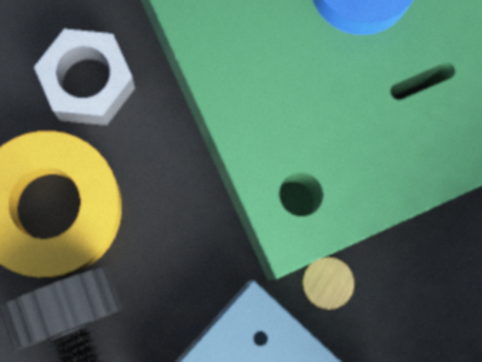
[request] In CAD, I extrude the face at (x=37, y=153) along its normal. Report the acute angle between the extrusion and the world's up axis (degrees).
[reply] 0
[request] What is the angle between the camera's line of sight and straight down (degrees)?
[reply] 9
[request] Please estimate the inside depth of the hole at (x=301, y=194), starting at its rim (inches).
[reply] 1.1
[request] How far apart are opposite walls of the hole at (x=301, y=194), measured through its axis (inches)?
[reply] 0.8
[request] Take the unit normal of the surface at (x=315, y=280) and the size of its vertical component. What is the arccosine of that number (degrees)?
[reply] 0
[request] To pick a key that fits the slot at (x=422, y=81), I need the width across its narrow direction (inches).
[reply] 0.3
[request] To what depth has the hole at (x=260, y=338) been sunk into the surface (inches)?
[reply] 0.3
